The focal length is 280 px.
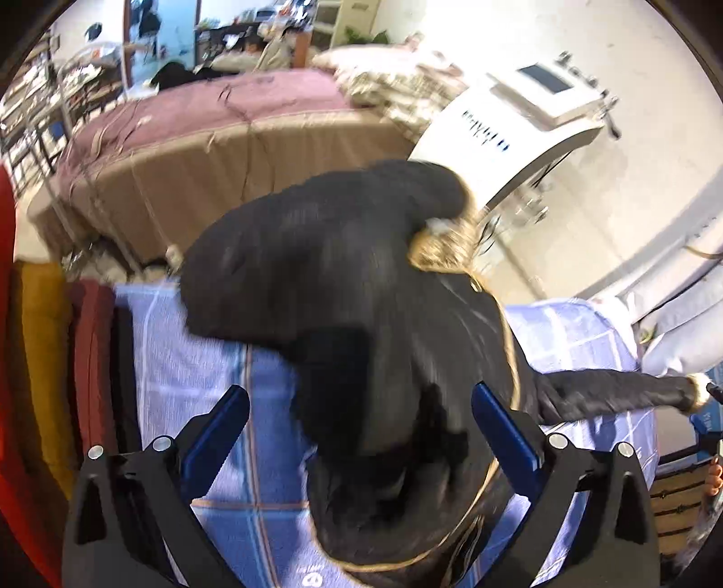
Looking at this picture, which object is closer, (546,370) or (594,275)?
(546,370)

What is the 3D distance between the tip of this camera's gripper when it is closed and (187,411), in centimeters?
26.9

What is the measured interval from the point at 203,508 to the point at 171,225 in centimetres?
88.9

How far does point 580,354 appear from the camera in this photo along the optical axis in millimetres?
537

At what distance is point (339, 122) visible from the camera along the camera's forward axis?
29.69 inches

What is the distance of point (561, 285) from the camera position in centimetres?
100.1

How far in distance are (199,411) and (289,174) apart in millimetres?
815

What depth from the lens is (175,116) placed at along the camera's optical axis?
0.626 metres

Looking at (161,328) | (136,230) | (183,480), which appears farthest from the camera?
(136,230)

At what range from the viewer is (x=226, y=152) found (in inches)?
26.33

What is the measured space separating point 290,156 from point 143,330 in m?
0.719

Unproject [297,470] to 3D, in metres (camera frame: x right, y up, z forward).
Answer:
(-0.076, -0.197, 0.278)

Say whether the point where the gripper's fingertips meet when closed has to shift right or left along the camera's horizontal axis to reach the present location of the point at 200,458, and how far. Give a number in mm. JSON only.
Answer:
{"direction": "left", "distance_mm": 49}

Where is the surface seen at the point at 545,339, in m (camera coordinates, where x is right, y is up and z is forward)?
(0.412, -0.083, 0.520)

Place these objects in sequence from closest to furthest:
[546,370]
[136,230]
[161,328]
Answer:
1. [161,328]
2. [546,370]
3. [136,230]

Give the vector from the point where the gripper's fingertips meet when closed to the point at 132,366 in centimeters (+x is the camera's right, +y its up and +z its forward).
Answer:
(-30.8, -5.0, 14.0)

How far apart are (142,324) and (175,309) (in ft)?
0.190

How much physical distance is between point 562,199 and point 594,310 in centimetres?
51.8

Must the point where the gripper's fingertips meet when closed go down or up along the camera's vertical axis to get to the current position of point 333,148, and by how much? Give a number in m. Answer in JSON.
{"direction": "up", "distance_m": 0.559}

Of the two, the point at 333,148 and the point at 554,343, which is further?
the point at 333,148

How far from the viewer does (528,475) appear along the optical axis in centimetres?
6.0

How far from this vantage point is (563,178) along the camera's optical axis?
82.3 cm

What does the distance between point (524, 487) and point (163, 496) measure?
100mm

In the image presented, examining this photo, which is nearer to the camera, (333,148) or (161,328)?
(161,328)

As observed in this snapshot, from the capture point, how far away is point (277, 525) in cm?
22.8

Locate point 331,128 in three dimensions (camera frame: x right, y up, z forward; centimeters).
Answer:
(-9.8, 56.2, 76.5)

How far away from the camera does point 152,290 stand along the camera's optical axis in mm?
333
